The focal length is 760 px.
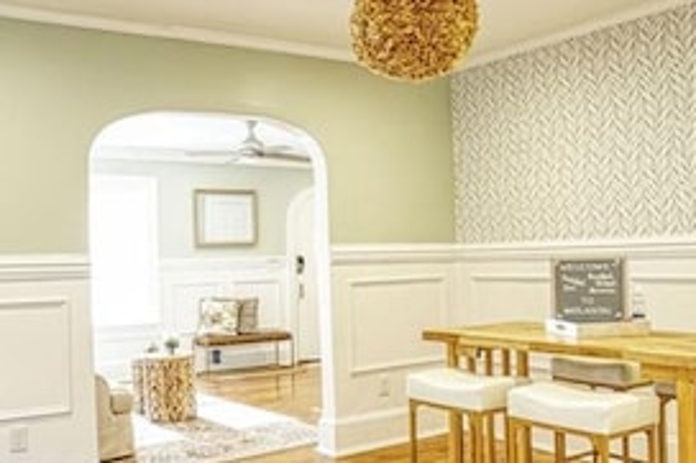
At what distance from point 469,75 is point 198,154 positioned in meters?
3.66

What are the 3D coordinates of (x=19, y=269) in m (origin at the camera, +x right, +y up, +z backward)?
(-1.69, -0.20, -3.77)

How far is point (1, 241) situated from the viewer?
12.3 feet

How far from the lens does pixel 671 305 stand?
422 centimetres

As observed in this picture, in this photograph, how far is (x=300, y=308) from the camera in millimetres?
9032

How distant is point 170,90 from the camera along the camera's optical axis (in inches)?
169

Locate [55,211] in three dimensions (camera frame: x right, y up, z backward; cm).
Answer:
(-155, 11, -390)

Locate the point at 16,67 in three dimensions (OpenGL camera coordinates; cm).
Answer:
(-172, 84, -381)

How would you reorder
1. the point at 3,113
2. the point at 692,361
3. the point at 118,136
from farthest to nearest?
the point at 118,136 > the point at 3,113 > the point at 692,361

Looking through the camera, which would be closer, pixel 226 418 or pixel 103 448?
pixel 103 448

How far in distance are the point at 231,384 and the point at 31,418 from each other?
12.2 ft

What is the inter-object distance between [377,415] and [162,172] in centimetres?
435

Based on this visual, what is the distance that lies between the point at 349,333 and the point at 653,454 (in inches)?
92.4

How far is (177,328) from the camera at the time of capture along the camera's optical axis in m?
8.16

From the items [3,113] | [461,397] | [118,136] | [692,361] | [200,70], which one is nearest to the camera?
[692,361]

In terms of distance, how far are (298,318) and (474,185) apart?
4.17 m

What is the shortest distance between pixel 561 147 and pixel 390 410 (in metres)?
2.00

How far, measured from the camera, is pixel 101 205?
7.91 metres

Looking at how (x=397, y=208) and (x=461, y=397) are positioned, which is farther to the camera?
(x=397, y=208)

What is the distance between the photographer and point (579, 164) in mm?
4684

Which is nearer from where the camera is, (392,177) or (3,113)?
(3,113)

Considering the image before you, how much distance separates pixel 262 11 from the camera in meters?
4.09

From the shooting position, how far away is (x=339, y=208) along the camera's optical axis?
493 centimetres
